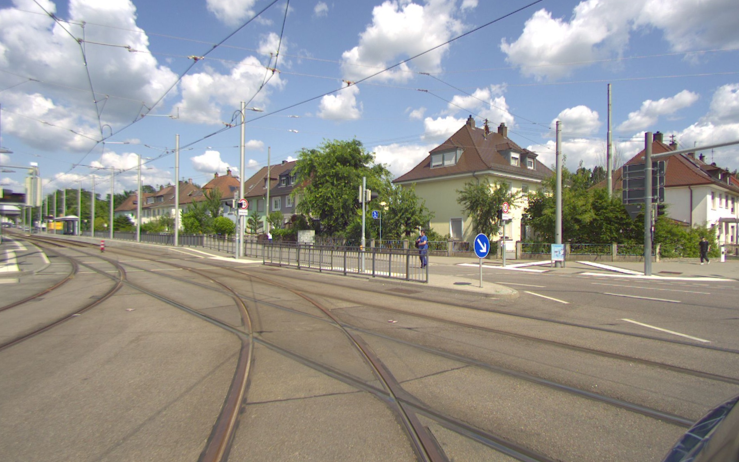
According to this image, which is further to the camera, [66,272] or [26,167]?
[26,167]

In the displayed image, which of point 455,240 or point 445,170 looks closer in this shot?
point 455,240

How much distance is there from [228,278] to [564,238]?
17.8 meters

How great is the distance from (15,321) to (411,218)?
81.9 ft

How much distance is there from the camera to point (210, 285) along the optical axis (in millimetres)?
11139

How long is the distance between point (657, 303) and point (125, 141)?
22041 millimetres

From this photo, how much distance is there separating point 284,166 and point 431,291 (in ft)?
164

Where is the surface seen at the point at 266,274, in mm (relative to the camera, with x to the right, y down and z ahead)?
(-3541, 1443, 13951)

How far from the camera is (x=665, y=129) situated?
4020 centimetres

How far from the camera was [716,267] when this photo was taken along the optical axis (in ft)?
71.9

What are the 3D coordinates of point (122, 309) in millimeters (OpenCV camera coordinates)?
(-4641, 1414, 7678)

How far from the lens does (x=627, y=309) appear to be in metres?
7.76

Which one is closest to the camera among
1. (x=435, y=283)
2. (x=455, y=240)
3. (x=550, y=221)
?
(x=435, y=283)

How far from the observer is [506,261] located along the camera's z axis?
25050 mm

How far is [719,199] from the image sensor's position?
36470mm

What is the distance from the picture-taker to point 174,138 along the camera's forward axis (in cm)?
3187

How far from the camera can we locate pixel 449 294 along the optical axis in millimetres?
9731

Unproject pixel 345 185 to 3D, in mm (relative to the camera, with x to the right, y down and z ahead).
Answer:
(-2080, -3888, 35872)

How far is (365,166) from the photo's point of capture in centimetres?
3866

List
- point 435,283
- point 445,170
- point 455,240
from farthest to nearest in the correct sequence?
point 445,170, point 455,240, point 435,283

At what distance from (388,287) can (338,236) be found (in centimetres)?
2435

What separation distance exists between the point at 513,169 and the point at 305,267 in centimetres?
2121

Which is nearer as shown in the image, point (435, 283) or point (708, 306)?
point (708, 306)
